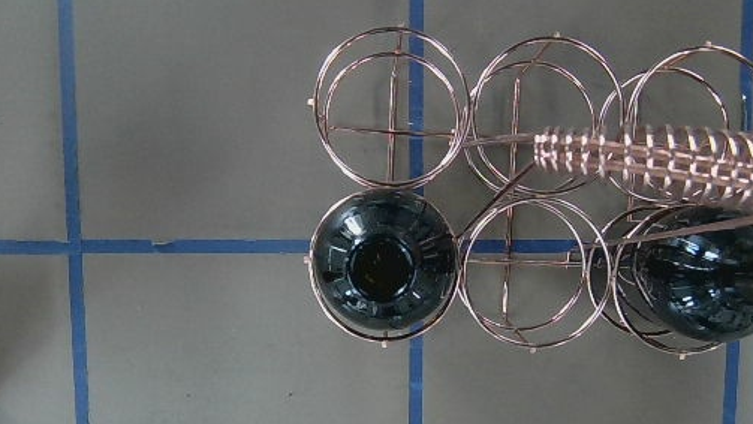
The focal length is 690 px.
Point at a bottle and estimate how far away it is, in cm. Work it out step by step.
Location: (714, 285)
Edge pixels: (738, 227), (752, 333)
Apparent size = sqrt((752 - 738)^2 + (333 - 227)^2) = 107 px
True size ≈ 5.4 cm
Depth = focal length * true size / apparent size = 690 * 5.4 / 107 = 34.8 cm
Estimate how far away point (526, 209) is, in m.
0.503
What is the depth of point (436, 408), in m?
0.516
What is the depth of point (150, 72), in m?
0.482
